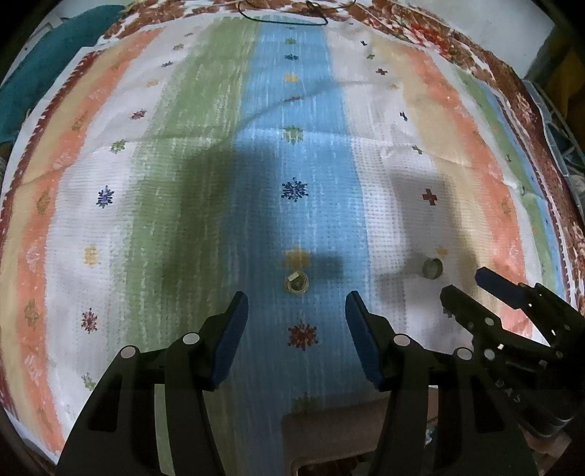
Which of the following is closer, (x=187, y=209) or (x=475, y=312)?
(x=475, y=312)

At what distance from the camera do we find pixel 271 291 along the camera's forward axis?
6.36 inches

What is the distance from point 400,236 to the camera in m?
0.187

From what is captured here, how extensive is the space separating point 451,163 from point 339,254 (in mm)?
206

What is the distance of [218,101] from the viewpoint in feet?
0.672

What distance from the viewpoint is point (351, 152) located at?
0.670ft

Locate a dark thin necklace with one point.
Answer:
(288, 16)

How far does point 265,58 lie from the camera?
239mm

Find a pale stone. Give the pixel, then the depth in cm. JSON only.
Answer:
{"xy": [293, 277], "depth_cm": 16.7}

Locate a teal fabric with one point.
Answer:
(40,76)

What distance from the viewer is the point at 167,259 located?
0.153 m

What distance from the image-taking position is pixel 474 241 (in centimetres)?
20.2

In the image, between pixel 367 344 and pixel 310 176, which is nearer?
pixel 367 344

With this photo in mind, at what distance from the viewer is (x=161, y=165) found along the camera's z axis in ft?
0.571

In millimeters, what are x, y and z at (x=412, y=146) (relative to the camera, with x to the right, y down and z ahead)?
(135, -111, 220)

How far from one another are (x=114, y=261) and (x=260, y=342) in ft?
0.457

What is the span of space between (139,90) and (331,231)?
311 millimetres

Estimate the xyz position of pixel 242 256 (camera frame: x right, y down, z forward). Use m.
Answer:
(-0.040, 0.011, 0.166)

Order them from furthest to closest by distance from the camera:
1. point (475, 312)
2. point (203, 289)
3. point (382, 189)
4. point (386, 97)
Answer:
point (386, 97), point (382, 189), point (203, 289), point (475, 312)

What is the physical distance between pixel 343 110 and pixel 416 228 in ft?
0.495
